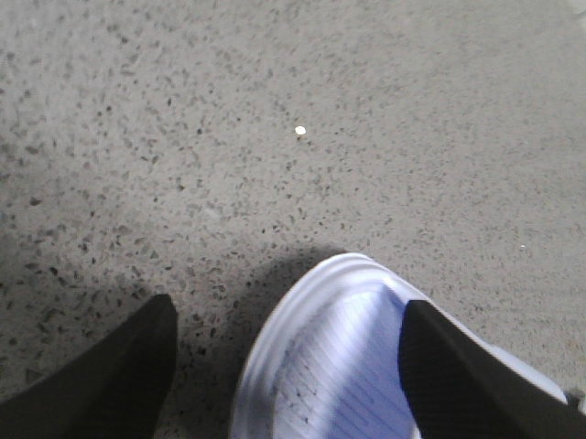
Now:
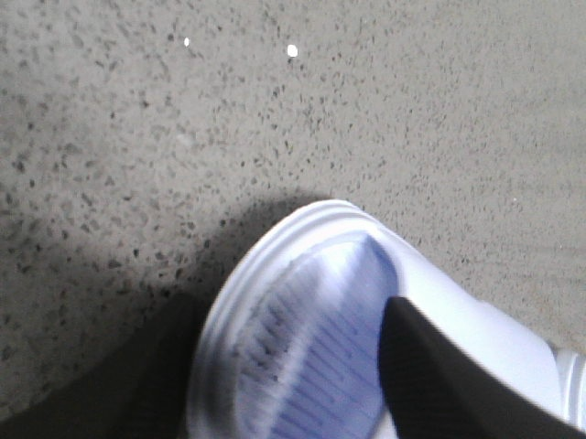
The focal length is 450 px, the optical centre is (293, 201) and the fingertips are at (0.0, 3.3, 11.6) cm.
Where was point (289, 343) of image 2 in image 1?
[317, 387]
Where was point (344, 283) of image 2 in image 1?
[365, 330]
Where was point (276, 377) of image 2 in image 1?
[307, 419]
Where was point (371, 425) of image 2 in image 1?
out of view
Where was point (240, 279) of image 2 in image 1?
[272, 331]
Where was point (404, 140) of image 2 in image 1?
[407, 198]
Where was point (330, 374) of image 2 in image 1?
[356, 419]
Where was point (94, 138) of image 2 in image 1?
[142, 219]
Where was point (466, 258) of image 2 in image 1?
[479, 306]
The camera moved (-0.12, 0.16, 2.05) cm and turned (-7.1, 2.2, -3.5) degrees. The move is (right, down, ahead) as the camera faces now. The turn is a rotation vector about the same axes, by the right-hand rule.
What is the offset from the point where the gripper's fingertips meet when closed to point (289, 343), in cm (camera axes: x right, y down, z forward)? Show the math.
Match in image 1: (317, 387)
Lens distortion: small, but the point shifts too little to triangulate reliably
Depth ≈ 12.2 cm
Right of the camera = (x - centre x) * depth / focal length = (289 - 293) * 12.2 / 450 = -0.1 cm
Down from the camera = (y - centre y) * depth / focal length = (343 - 201) * 12.2 / 450 = 3.8 cm
From the fingertips = (right, down, depth) - fingertips = (-0.1, 3.8, 12.2) - (0.0, 3.3, 11.6) = (-0.1, 0.5, 0.6) cm
Between the fingers? yes
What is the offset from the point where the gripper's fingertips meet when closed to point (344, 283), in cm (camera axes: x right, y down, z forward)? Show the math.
Match in image 1: (365, 330)
Lens distortion: small
With the camera's turn undone = (365, 330) rotated by (7.1, -2.2, 3.5) degrees = (340, 274)
Disparity in y = 274 - 283 = -9 px, too small to triangulate
Depth ≈ 13.8 cm
Right of the camera = (x - centre x) * depth / focal length = (344 - 293) * 13.8 / 450 = 1.6 cm
Down from the camera = (y - centre y) * depth / focal length = (283 - 201) * 13.8 / 450 = 2.5 cm
From the fingertips = (right, down, depth) - fingertips = (1.6, 2.5, 13.8) - (0.0, 3.3, 11.6) = (1.6, -0.8, 2.2) cm
Between the fingers? no
